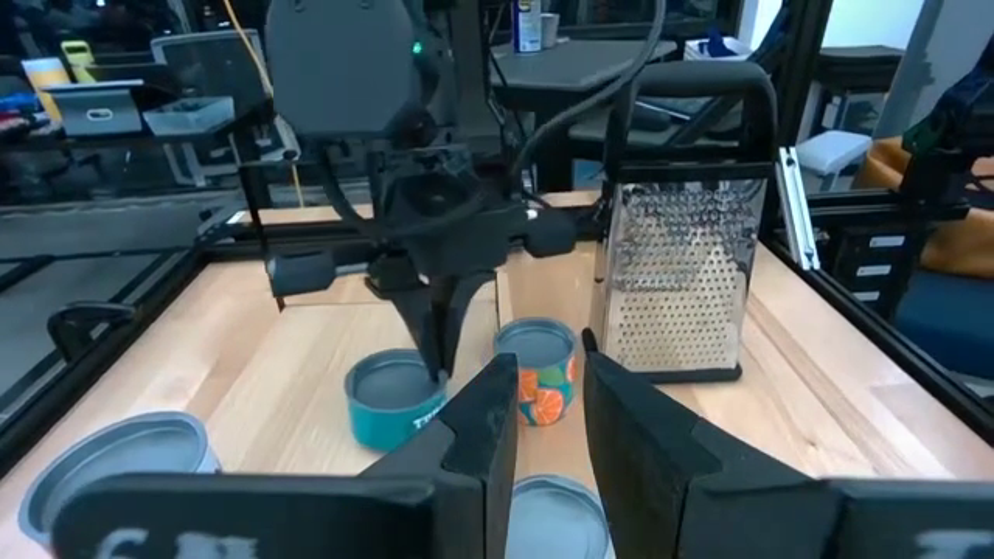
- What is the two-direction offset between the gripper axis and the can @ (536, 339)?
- It's 0.016 meters right and 0.121 meters down in the gripper's frame.
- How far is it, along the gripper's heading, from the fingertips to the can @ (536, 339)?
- Around 0.264 meters to go.
